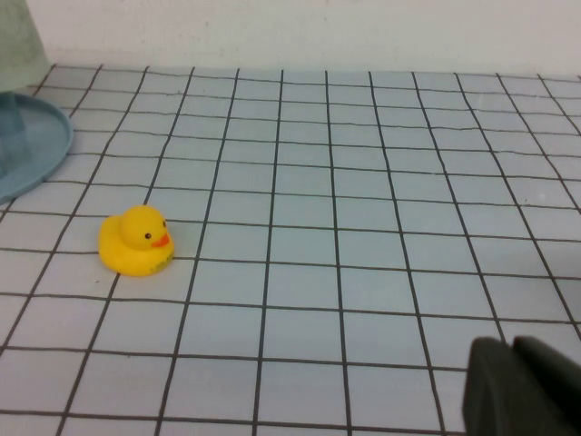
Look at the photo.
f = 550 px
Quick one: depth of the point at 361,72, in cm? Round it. about 57 cm
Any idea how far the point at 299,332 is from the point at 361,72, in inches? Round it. about 14 in
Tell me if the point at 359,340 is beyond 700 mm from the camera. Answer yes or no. no
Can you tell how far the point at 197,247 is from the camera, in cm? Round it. about 36 cm
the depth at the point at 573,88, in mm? about 574 mm
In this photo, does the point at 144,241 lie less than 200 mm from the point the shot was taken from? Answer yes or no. no
